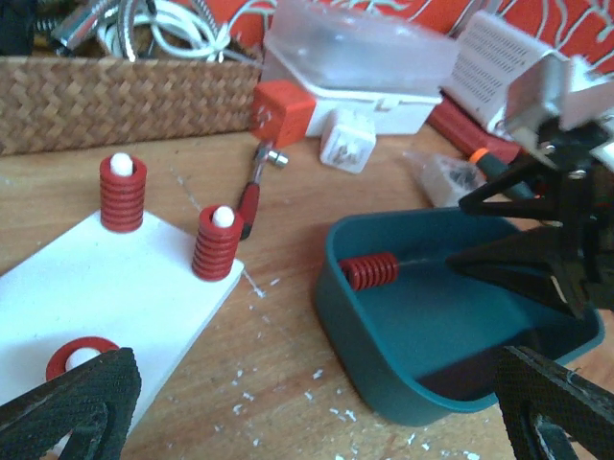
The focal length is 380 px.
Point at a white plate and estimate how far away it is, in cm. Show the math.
Pixel: (115, 287)
Endpoints: (21, 262), (173, 370)
Apparent size = √((173 − 21)² + (370 − 262)²) = 186 px
True size ≈ 12.2 cm
Depth = focal length × true size / apparent size = 380 × 12.2 / 186 = 24.9 cm
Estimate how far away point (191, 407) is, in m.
0.227
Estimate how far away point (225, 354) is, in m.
0.258
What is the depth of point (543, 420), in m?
0.080
